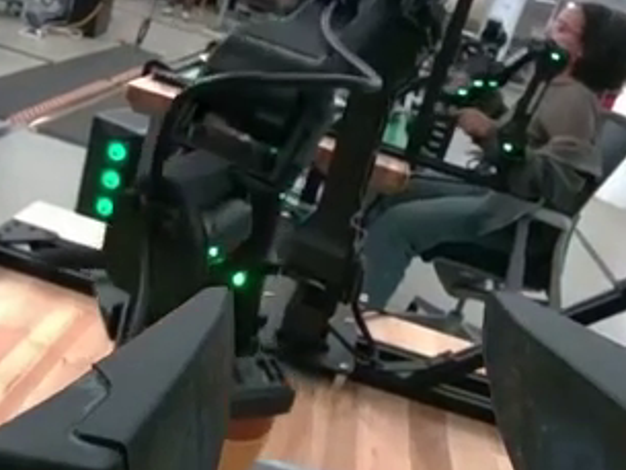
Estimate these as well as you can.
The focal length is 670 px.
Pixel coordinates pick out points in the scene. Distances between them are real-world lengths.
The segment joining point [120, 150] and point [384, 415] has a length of 2.05m.
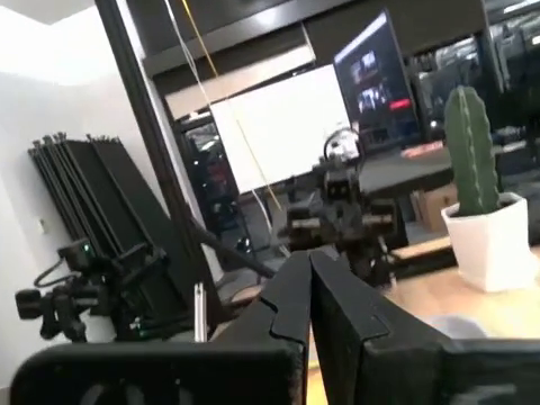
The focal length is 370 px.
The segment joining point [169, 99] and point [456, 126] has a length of 3.68m.
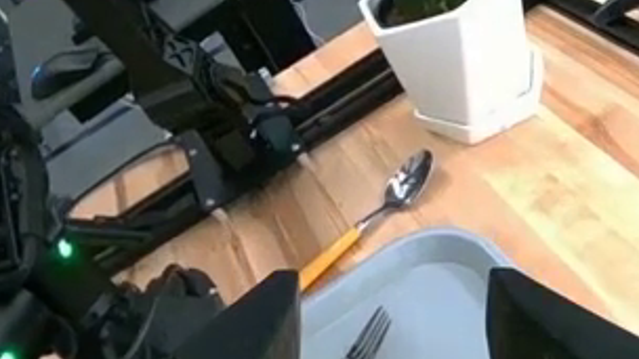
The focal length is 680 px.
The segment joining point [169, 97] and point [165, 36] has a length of 0.05m.
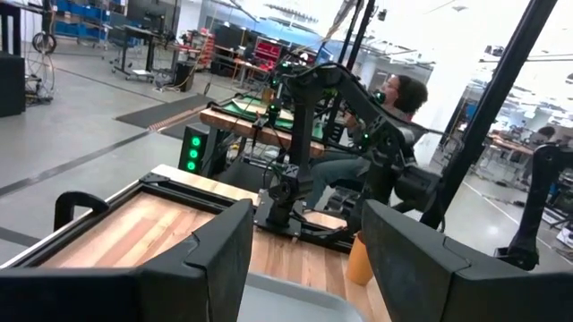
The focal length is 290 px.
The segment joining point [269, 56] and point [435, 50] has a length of 2.89m.
